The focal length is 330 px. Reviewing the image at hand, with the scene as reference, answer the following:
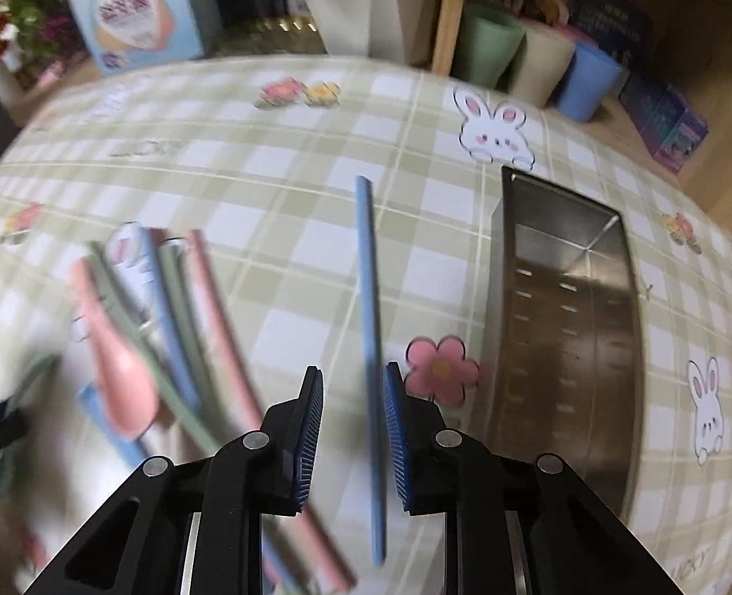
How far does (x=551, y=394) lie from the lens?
163 millimetres

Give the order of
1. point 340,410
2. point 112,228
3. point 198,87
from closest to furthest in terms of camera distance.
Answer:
point 340,410 < point 112,228 < point 198,87

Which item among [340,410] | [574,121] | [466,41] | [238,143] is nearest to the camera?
[340,410]

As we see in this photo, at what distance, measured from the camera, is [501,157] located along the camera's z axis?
9.47 inches

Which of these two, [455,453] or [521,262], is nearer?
[455,453]

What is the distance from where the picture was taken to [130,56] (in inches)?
13.66

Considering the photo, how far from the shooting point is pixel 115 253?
0.186 meters

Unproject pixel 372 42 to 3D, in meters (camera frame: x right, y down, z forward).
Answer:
(0.010, -0.270, 0.277)

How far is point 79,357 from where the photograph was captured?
0.153 metres

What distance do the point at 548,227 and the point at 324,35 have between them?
31.6cm

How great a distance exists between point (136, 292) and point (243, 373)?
94 mm

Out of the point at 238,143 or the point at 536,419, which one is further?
the point at 238,143

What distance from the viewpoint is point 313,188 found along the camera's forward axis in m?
0.213

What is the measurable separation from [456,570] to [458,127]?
293mm

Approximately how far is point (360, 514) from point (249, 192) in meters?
0.206

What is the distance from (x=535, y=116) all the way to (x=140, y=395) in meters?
0.386

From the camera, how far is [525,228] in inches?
8.24

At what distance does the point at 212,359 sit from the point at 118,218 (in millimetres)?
149

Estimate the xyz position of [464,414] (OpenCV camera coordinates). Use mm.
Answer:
(51, 59, 157)

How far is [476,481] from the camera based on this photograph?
61 millimetres

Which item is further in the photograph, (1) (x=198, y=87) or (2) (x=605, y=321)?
(1) (x=198, y=87)

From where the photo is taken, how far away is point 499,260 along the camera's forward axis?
160 mm

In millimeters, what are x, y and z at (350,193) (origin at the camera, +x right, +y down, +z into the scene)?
(-10, -69, 212)
